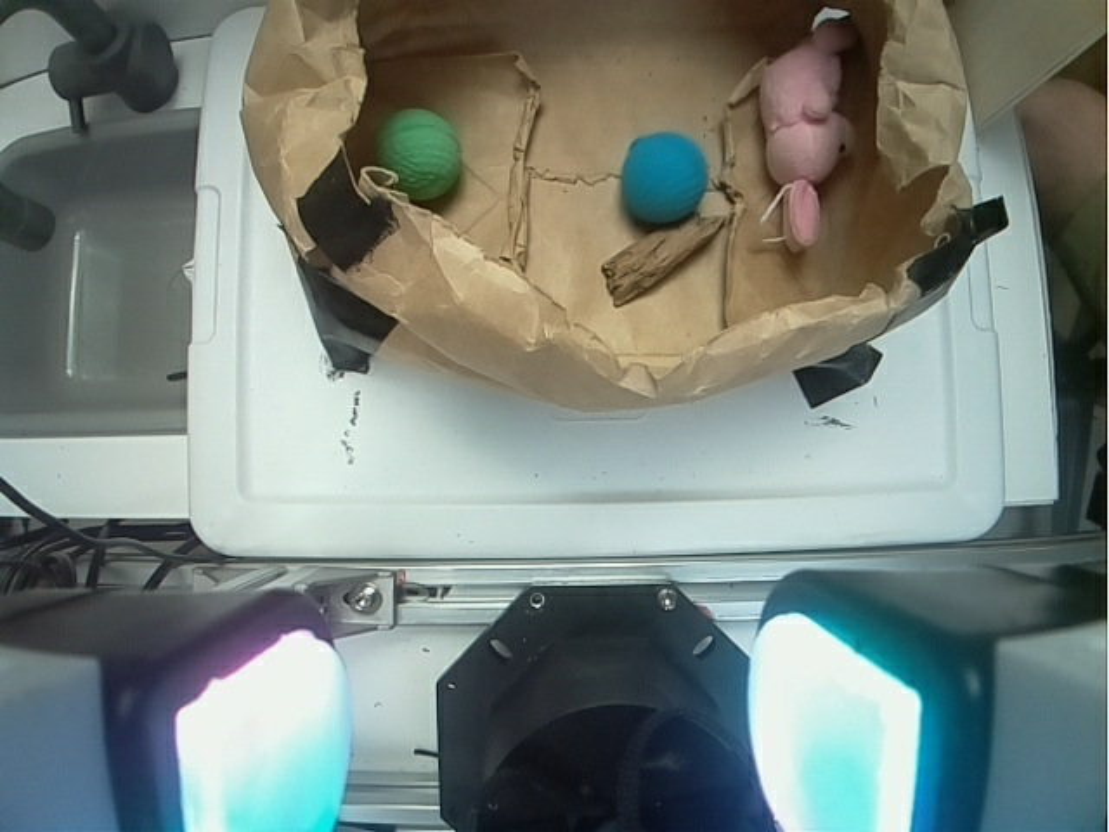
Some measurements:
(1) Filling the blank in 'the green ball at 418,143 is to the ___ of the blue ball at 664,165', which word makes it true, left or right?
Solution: Left.
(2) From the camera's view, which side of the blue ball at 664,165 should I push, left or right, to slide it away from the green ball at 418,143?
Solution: Left.
